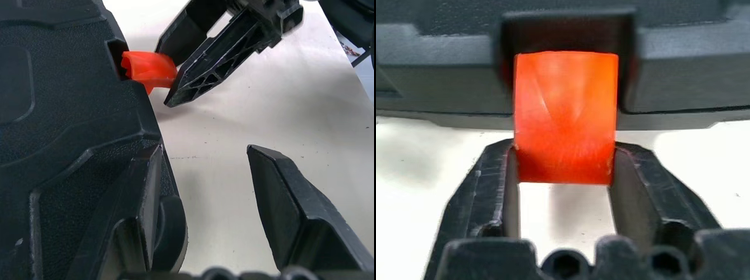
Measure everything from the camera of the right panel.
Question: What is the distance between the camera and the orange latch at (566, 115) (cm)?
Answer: roughly 9.2 cm

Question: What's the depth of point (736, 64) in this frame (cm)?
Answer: roughly 8.5 cm

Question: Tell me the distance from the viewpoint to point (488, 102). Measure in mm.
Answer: roughly 104 mm

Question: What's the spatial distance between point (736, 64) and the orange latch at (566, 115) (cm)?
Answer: roughly 4.5 cm

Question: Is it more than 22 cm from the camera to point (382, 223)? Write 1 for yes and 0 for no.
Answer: 0

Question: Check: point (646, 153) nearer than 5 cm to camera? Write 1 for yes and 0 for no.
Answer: 0

